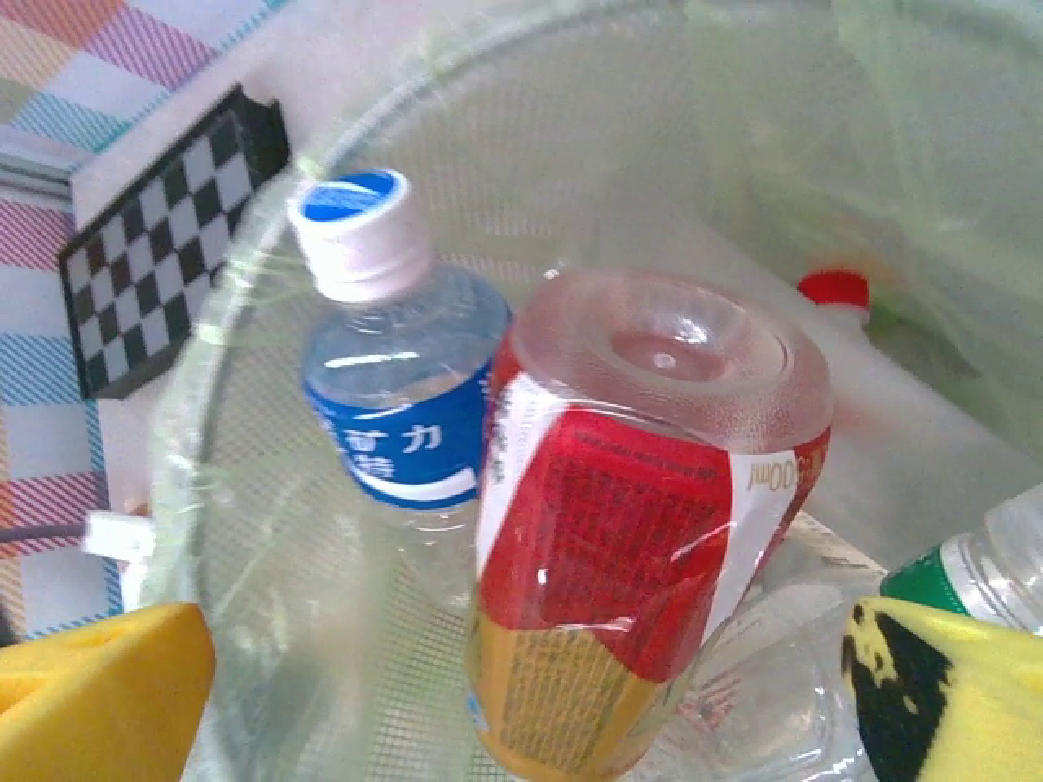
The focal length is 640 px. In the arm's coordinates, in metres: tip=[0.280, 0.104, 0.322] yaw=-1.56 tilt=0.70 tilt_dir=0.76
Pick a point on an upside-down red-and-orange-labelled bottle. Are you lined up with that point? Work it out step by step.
Upside-down red-and-orange-labelled bottle: pixel (652, 540)
Spot straight below the gripper: (623, 573)
Error right in the image ≈ 0.007 m
Error up in the image ≈ 0.008 m
Image right, in the arm's axes = (cos(yaw), sin(yaw)) = (cos(-1.56), sin(-1.56)) = (0.011, -1.000)
Image up, in the arm's axes = (-sin(yaw), cos(yaw)) = (1.000, 0.011)
Move = error right * image right + error up * image up = 0.007 * (0.011, -1.000) + 0.008 * (1.000, 0.011) = (0.008, -0.007) m
Target = tip + move = (0.280, 0.104) + (0.008, -0.007) = (0.288, 0.097) m
Length of the move = sqrt(0.008^2 + (-0.007)^2) = 0.011 m
Lined up (within 0.02 m)? 0.011 < 0.02, so yes
